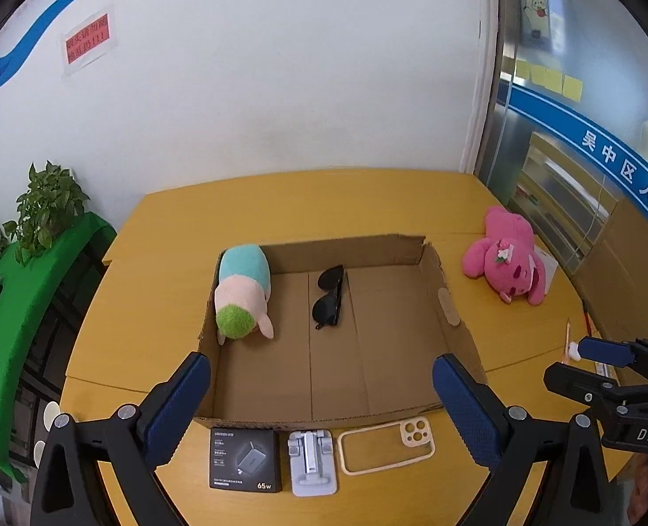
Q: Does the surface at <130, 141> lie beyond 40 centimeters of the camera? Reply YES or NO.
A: YES
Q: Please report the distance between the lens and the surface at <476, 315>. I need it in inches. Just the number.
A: 19.2
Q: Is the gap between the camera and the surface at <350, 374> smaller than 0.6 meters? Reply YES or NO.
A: YES
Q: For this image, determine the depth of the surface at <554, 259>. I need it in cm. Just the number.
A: 63.1
